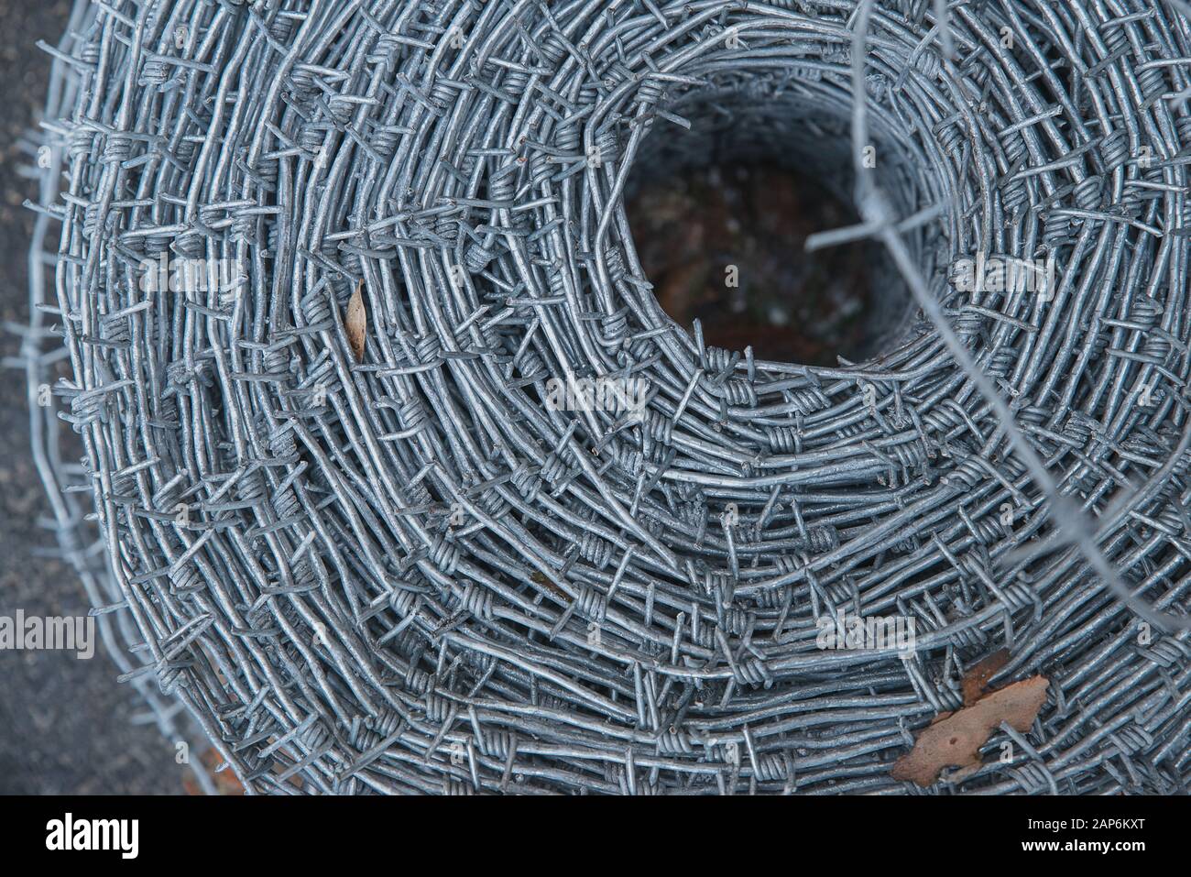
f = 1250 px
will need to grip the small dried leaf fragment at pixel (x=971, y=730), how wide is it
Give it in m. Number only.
0.019
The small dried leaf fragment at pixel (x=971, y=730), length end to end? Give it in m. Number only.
0.040
